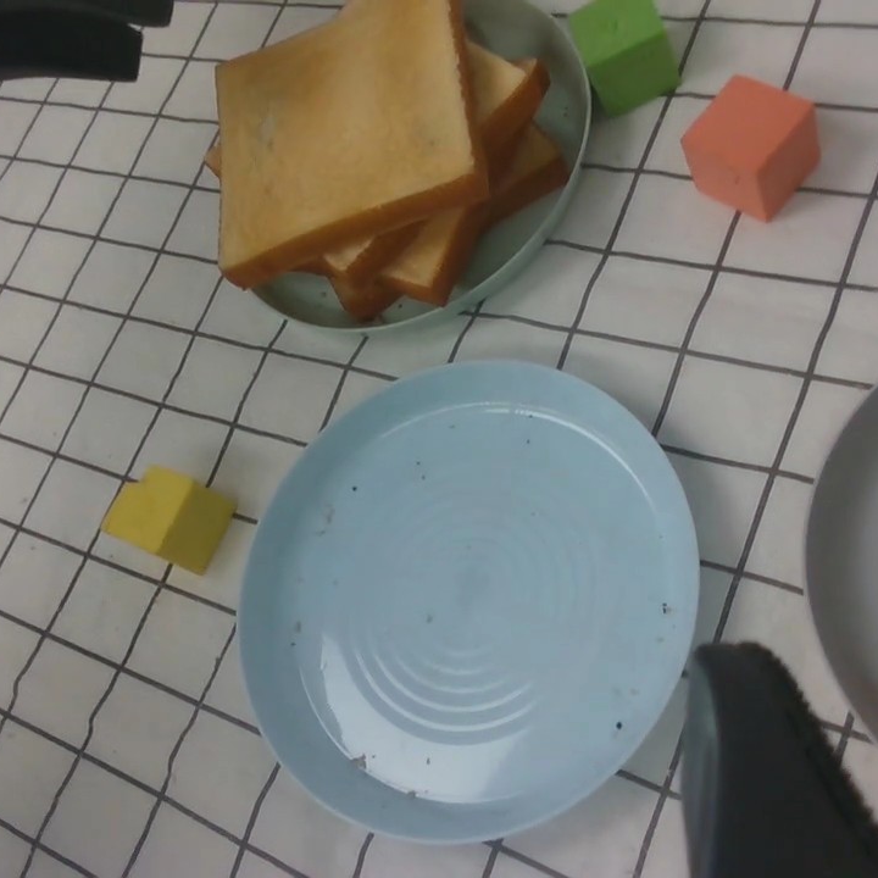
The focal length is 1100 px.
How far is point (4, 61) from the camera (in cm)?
46.7
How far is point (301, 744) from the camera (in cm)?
42.6
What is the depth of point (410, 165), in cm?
44.1
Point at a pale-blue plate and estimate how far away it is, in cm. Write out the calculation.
Location: (467, 617)
Opposite edges: (321, 802), (616, 403)
Size in pixels = sqrt((616 - 321)^2 + (802 - 403)^2) = 496 px
Real size: about 18.5 cm
Depth = focal length * real size / size in pixels = 1100 * 18.5 / 496 = 41.0 cm
